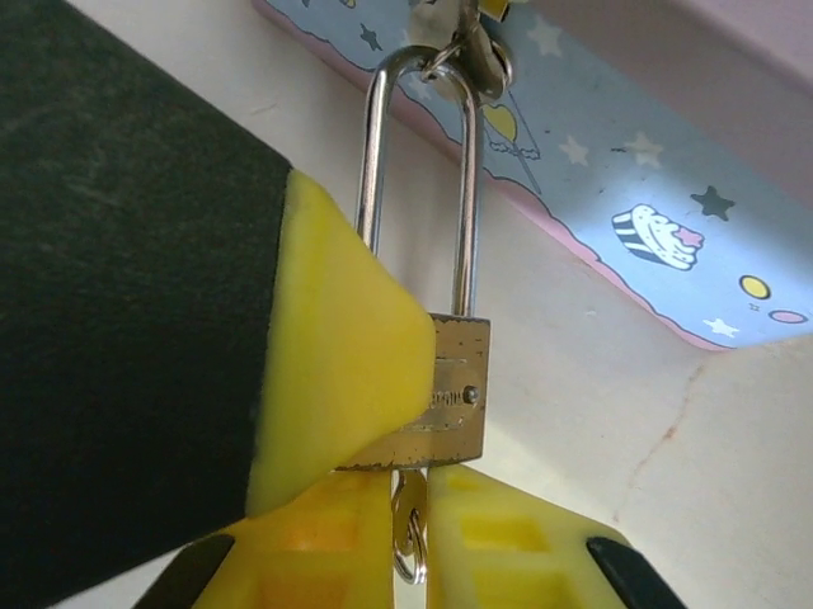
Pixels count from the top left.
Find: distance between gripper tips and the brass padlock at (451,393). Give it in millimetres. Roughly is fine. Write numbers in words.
Twenty-three millimetres
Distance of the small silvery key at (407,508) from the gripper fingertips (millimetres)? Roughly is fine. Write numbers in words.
Seven millimetres
